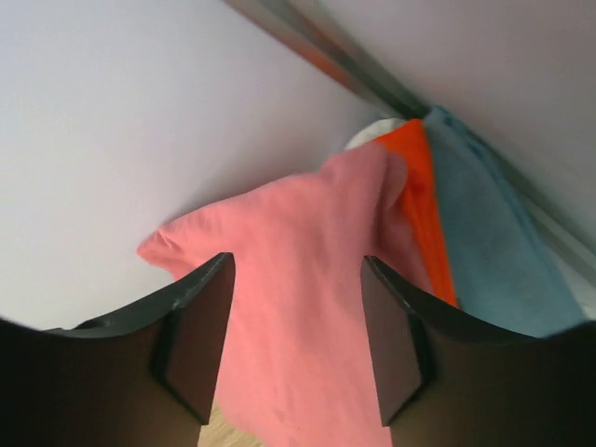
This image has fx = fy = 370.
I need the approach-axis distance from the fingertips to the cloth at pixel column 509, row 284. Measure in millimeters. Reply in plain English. The along-axis distance from the fingertips to the cloth at pixel column 509, row 284 works out to 37 mm.
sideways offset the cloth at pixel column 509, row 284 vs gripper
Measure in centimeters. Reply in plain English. The lateral shift required before the jaws line up with the cloth at pixel column 509, row 284 is 13.7 cm to the right.
